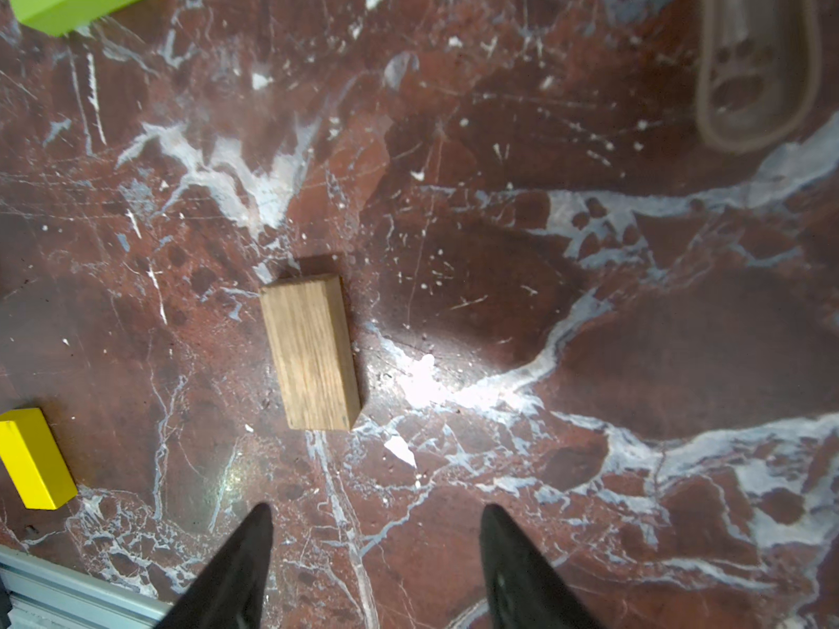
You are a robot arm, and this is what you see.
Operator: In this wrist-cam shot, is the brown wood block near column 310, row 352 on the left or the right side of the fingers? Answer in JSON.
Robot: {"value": "left"}
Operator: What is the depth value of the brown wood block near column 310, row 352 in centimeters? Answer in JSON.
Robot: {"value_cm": 14.2}
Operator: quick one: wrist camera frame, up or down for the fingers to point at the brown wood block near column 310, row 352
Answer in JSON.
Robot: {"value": "up"}
